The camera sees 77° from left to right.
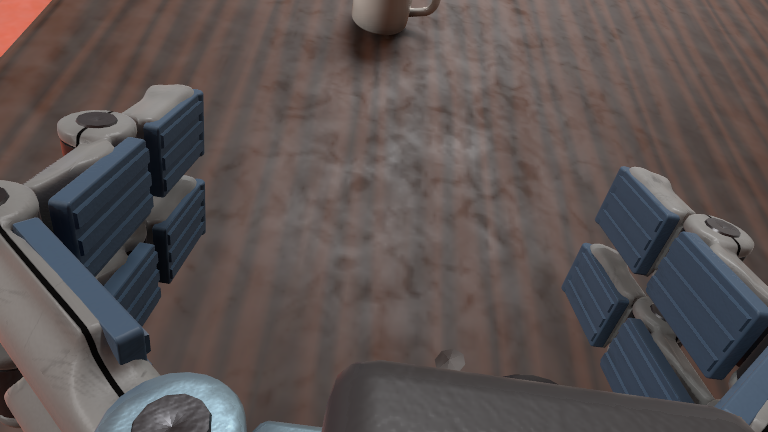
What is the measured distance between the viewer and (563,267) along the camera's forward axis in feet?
1.581

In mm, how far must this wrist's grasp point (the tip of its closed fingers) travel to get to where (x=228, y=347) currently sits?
287

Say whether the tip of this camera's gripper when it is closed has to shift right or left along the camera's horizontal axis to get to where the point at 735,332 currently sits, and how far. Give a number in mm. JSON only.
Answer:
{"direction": "right", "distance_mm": 63}

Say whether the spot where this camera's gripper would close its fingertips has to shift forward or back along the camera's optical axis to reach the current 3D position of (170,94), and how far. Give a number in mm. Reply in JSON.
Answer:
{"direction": "back", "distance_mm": 27}

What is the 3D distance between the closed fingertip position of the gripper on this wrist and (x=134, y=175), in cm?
7.6

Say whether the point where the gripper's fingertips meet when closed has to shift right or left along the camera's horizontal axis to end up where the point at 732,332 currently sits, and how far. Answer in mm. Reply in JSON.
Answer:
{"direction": "right", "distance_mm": 63}

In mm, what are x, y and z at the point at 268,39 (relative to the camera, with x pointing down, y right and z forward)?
(-223, -146, 612)

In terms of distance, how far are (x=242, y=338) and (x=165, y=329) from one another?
6.0cm

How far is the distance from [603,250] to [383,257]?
31.1 cm

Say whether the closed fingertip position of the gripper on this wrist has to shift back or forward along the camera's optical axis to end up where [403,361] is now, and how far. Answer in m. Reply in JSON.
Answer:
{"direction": "forward", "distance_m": 0.249}

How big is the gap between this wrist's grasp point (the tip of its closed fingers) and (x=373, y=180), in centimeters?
35.8

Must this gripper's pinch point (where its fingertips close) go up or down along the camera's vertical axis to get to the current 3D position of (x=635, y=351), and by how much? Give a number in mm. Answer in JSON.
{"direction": "down", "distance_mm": 39}

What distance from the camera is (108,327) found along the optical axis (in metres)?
0.061

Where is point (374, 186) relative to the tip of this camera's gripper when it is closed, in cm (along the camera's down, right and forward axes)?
(-2.5, -1.6, 35.2)

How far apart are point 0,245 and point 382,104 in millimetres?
527

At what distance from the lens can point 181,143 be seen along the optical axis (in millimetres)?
122

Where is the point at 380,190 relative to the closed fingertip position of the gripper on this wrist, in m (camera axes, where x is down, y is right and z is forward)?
(-0.021, -0.009, 0.350)

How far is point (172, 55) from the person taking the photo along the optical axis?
0.566 m

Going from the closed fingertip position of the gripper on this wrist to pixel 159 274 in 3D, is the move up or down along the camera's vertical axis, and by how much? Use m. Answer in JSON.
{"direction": "down", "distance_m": 0.020}

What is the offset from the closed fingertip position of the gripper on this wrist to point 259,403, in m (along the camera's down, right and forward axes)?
(0.146, -0.099, 0.212)
